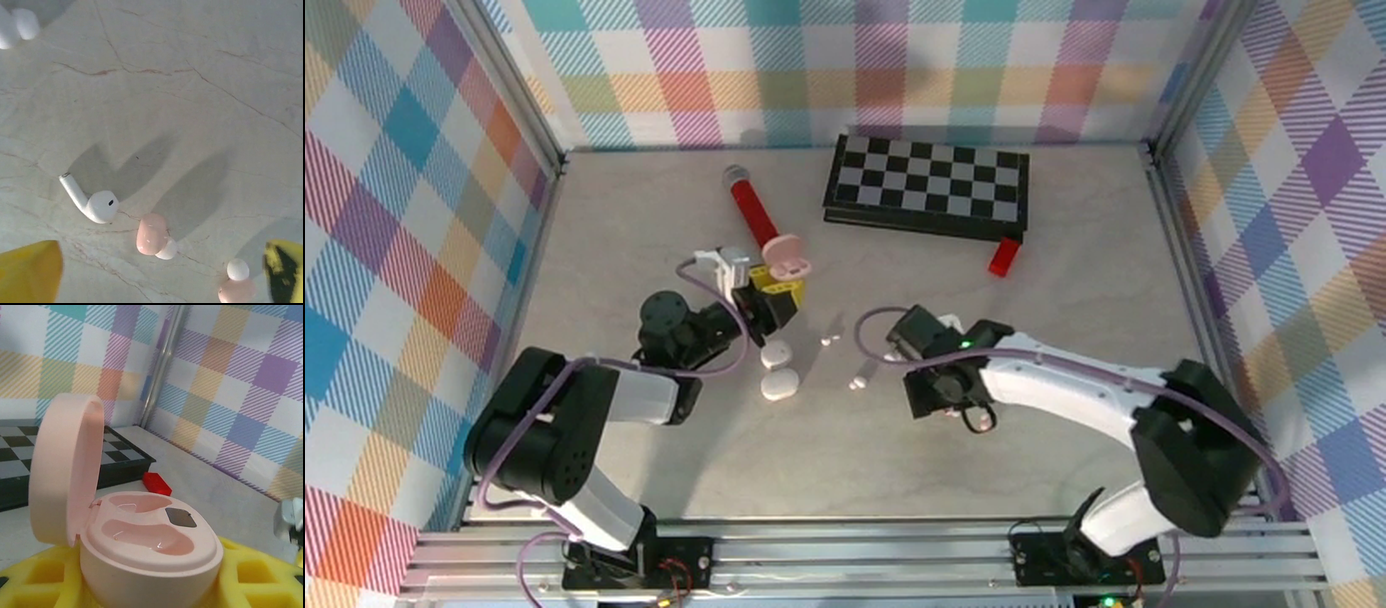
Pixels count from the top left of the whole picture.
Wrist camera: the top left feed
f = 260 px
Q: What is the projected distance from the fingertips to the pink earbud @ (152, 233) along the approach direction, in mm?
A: ~34 mm
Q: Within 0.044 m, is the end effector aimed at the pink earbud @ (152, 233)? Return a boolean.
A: true
